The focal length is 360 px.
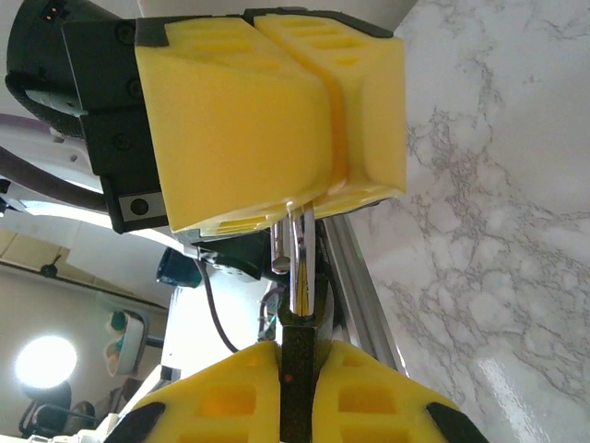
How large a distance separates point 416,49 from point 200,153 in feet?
1.55

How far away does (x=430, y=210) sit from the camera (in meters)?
0.33

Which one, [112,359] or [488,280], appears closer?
[488,280]

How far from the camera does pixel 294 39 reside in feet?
0.24

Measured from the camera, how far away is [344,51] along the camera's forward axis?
0.07 m

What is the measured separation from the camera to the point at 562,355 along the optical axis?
0.21 metres

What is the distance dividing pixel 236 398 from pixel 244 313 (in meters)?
0.53

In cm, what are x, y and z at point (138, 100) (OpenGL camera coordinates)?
(-4.8, 3.8, -11.0)

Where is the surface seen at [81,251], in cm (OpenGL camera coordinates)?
(-120.0, -15.1, -202.7)

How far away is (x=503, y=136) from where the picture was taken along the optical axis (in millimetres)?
297

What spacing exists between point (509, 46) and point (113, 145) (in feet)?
1.18

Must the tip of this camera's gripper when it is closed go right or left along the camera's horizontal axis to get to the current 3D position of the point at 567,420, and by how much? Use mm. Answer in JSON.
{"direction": "right", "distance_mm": 148}

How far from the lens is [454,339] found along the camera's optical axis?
268 millimetres

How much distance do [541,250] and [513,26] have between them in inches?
8.83

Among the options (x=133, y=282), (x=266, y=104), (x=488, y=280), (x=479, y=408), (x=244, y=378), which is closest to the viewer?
(x=266, y=104)

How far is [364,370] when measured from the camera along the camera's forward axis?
0.08m

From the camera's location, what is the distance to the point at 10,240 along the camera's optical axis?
2.86m

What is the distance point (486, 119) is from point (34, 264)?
3427 mm

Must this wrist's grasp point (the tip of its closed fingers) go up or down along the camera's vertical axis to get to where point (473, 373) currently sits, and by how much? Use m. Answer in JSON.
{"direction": "down", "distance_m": 0.066}

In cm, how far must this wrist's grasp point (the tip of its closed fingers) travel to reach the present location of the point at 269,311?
41.2

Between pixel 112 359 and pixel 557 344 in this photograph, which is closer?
pixel 557 344

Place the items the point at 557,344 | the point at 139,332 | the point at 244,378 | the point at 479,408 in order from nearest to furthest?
the point at 244,378 < the point at 557,344 < the point at 479,408 < the point at 139,332

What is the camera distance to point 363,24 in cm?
8.5

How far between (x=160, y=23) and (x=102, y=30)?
0.03 meters

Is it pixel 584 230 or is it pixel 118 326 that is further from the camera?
pixel 118 326

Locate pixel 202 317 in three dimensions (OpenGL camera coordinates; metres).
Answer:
(-0.188, -0.190, -0.738)

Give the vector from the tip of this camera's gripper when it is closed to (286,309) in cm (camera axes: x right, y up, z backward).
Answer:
(-0.2, 1.7, 1.4)
